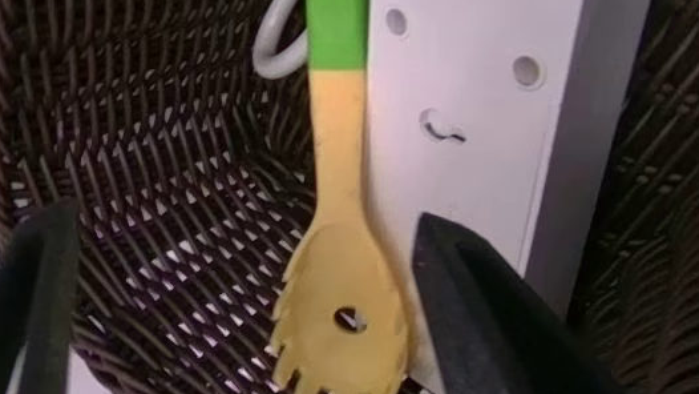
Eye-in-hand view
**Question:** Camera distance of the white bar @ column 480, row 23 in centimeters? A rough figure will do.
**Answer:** approximately 18 centimeters

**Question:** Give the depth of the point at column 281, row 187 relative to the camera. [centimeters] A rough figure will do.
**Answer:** approximately 30 centimeters

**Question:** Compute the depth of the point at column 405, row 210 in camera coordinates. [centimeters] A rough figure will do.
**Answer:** approximately 22 centimeters

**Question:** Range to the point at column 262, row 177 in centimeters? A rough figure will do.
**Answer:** approximately 30 centimeters

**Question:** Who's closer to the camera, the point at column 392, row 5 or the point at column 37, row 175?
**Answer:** the point at column 392, row 5

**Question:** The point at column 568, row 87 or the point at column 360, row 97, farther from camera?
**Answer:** the point at column 360, row 97

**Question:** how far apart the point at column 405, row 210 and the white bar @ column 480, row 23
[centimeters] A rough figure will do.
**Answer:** approximately 5 centimeters

